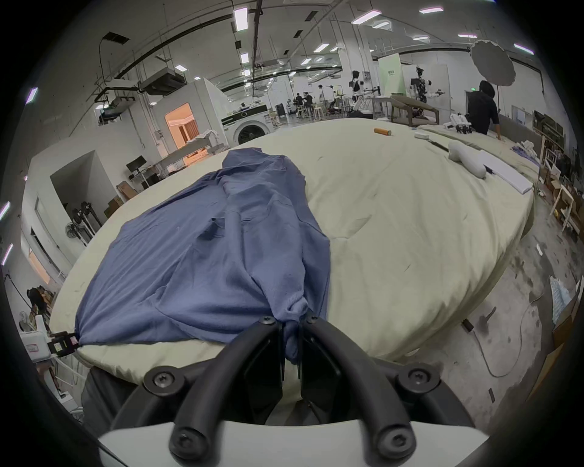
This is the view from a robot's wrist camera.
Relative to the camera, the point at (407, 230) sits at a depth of 16.9cm.
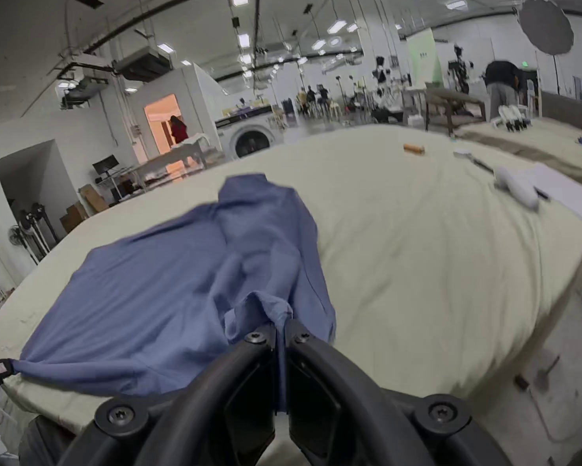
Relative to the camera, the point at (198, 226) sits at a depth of 47.3cm.
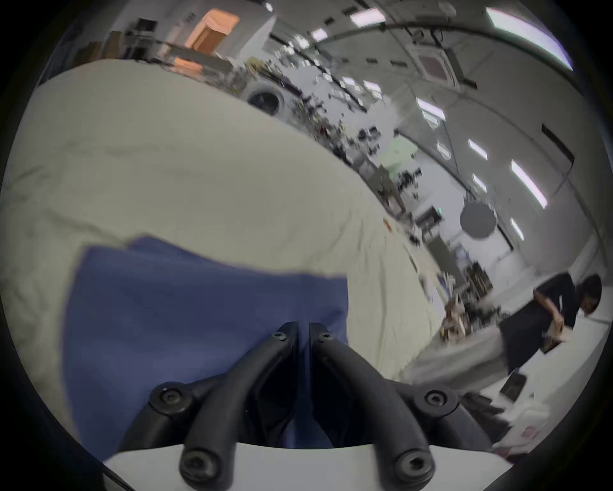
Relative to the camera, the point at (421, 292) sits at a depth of 56.8cm.
